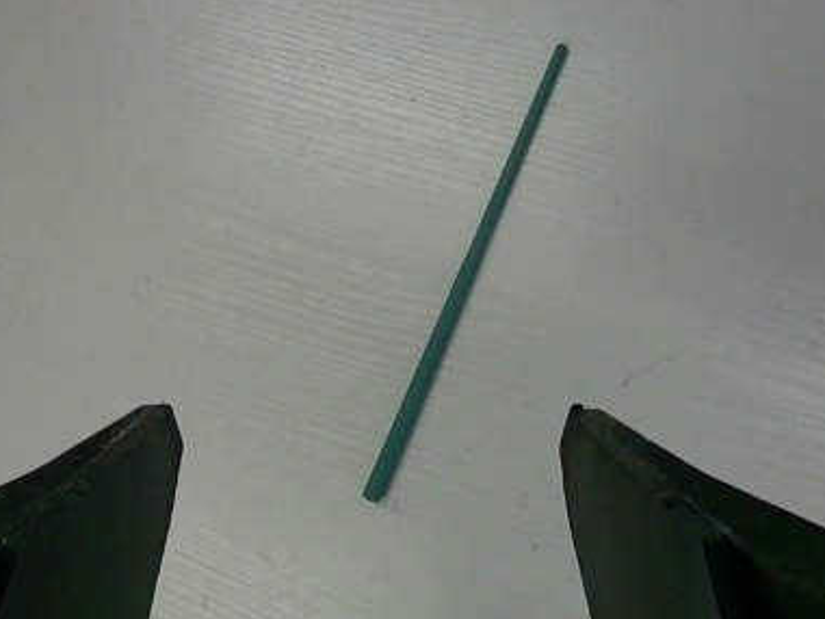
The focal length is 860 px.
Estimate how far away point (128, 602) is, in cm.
12.2
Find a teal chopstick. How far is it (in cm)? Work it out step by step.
Pixel: (470, 267)
Edges: (372, 500), (567, 48)
Size in the image = sqrt((567 - 372)**2 + (500 - 48)**2) = 492 px
True size ~ 18.6 cm
Distance = focal length * true size / size in the image = 860 * 18.6 / 492 = 32.5 cm
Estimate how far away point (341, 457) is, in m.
0.337
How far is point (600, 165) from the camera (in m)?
0.314
